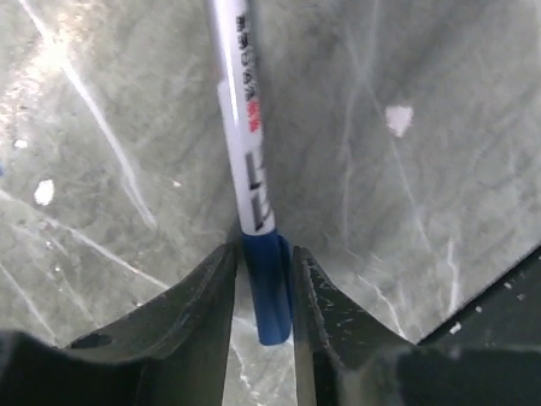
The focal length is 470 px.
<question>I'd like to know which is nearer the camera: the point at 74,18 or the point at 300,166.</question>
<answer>point at 74,18</answer>
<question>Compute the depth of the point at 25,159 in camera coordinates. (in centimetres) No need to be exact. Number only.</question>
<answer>13</answer>
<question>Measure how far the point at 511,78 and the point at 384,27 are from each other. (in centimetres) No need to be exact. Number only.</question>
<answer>4</answer>
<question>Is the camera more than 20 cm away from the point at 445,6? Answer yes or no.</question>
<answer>no</answer>
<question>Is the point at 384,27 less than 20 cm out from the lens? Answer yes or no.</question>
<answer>yes</answer>
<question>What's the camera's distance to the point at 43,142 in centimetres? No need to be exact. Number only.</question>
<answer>13</answer>
